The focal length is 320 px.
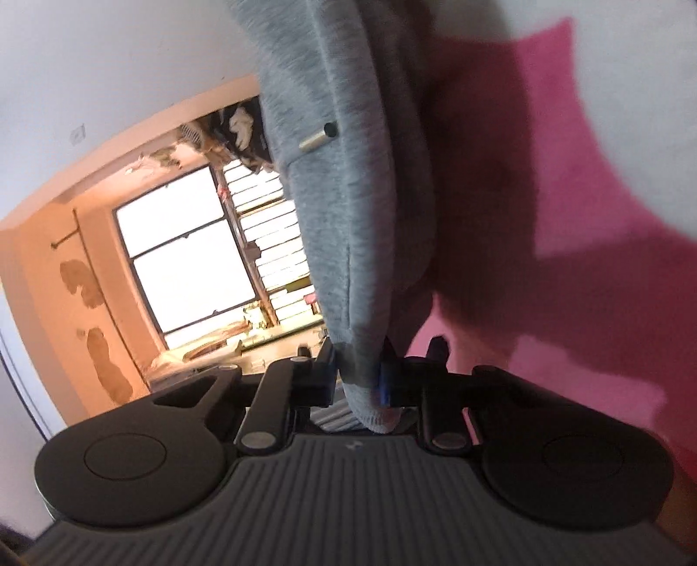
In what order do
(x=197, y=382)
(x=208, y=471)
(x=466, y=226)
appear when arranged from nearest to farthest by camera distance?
(x=208, y=471)
(x=197, y=382)
(x=466, y=226)

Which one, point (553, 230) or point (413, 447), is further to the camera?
point (553, 230)

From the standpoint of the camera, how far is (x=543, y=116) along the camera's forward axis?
6.8 centimetres

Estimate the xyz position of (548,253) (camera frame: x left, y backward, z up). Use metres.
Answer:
(-0.063, -0.092, 0.013)

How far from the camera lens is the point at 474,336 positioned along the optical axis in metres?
0.169

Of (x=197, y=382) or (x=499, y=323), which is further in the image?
(x=499, y=323)

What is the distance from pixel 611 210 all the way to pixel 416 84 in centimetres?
8.7

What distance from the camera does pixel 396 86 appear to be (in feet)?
0.284

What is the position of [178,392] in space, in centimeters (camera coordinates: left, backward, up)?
(4.8, -7.7, -2.8)

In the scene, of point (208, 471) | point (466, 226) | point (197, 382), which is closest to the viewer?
point (208, 471)

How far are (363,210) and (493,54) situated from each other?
0.064 m

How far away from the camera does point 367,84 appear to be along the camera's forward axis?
7.0 cm

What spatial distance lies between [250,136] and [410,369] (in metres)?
1.687

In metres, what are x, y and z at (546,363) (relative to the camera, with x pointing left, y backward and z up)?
(-0.078, -0.113, -0.029)

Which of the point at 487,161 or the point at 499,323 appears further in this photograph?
the point at 499,323

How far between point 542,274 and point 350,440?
3.30 inches

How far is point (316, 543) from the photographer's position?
0.039 meters

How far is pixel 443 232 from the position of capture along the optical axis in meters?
0.152

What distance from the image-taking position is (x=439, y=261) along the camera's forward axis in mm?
170

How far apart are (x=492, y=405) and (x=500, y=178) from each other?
74mm

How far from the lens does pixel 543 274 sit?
99 millimetres

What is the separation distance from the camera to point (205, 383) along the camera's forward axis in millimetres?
85

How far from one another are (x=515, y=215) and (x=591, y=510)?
0.304 feet
